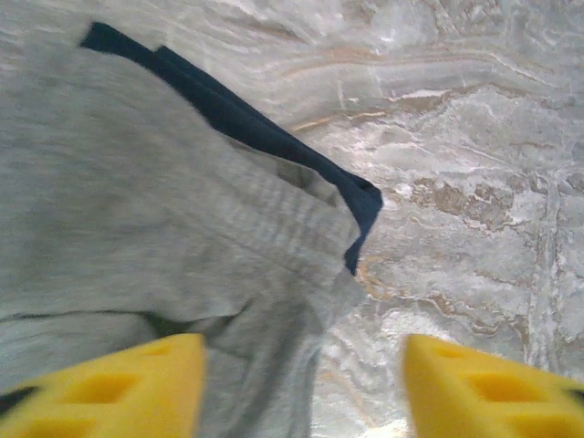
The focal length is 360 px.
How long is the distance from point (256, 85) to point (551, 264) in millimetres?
339

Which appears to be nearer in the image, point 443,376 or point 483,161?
point 443,376

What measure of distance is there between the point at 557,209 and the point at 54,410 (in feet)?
1.46

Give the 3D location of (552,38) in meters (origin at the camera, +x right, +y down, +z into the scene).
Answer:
(0.283, -0.200, 0.392)

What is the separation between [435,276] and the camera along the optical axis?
31.4 cm

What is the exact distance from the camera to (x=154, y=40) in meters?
0.25

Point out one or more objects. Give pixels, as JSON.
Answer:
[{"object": "grey cloth", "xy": [137, 182]}]

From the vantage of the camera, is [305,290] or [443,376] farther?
[305,290]

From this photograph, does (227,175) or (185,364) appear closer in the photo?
(185,364)

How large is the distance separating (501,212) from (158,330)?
1.059ft

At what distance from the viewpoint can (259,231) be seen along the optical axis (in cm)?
20.2

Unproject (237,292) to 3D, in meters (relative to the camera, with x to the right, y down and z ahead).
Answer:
(-0.033, 0.040, 0.198)

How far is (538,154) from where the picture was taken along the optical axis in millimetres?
369

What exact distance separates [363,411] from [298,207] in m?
0.18

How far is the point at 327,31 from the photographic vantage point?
298mm

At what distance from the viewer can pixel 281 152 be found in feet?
0.85

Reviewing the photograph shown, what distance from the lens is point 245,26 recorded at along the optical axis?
0.27 meters

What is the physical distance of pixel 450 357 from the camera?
77mm
